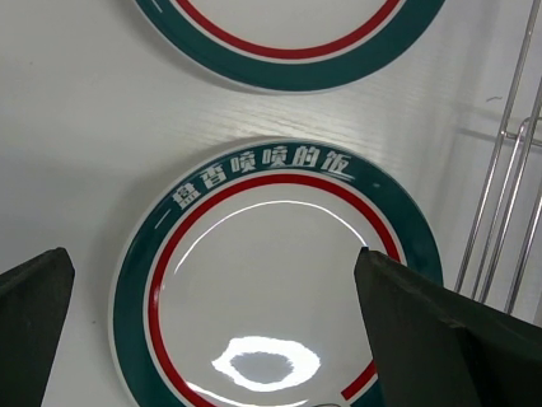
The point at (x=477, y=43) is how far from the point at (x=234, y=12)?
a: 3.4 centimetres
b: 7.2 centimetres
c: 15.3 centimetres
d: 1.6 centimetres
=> c
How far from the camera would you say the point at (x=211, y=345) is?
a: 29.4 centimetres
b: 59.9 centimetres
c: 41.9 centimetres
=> a
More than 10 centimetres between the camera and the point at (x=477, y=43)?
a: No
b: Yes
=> b
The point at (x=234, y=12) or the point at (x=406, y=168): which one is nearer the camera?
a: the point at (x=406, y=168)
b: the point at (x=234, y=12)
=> b
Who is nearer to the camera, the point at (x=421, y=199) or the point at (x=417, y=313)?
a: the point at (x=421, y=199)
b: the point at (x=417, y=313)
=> b
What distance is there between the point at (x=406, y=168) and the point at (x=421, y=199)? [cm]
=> 2.2 centimetres
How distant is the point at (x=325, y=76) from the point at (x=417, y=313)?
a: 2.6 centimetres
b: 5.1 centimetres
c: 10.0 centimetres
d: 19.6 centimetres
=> d
